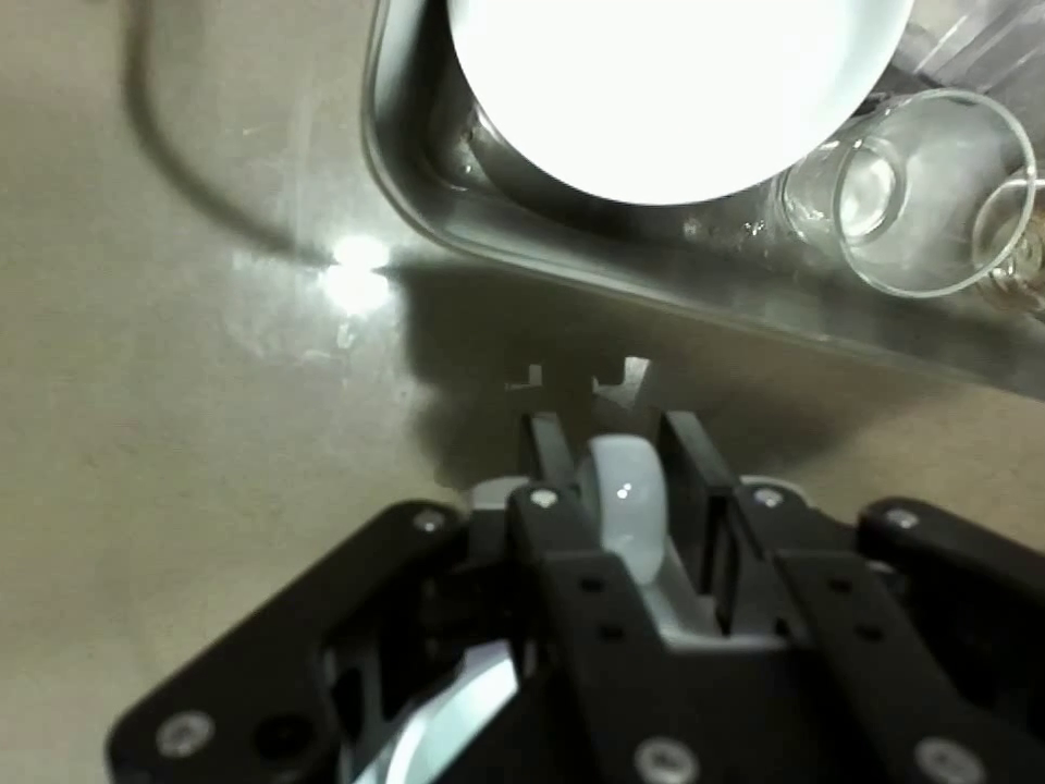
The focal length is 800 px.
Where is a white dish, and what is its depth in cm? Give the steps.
Location: (665, 99)
Edge pixels: (479, 102), (860, 102)
Size in the image = 860 - 479 = 381 px
Real size ≈ 13.4 cm
Distance from the camera = focal length × real size / size in the image = 800 × 13.4 / 381 = 28.1 cm
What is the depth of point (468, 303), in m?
0.200
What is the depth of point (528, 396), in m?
0.208
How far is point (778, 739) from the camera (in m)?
0.082
